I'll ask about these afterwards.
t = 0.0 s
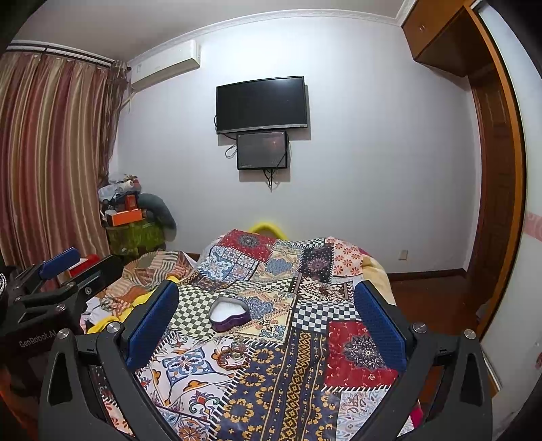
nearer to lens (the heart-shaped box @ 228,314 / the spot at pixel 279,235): the heart-shaped box @ 228,314
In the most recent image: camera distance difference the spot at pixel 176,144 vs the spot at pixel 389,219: 0.23 m
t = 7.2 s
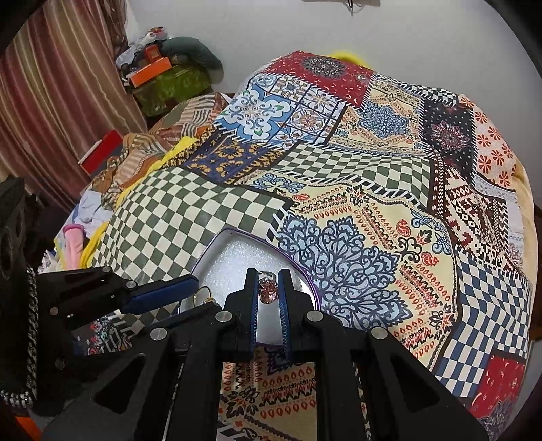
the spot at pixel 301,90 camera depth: 0.36 m
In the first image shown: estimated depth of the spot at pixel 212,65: 1.47 m
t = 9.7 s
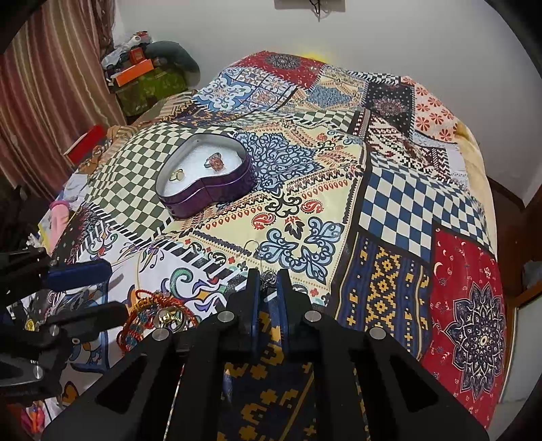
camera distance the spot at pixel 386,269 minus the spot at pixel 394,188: -0.03 m
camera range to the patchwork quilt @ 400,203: 0.17 m
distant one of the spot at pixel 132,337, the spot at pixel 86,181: the spot at pixel 86,181
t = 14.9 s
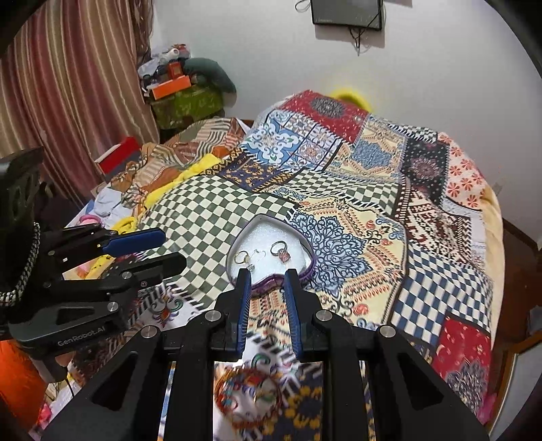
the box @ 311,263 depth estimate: 0.22 m
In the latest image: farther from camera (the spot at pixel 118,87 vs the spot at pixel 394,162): the spot at pixel 118,87
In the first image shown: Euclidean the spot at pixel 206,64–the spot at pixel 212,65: 0.07 m
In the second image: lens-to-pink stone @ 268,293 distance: 0.14 m
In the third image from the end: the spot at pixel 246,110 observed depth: 0.35 m
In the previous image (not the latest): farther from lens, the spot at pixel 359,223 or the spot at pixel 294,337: the spot at pixel 359,223
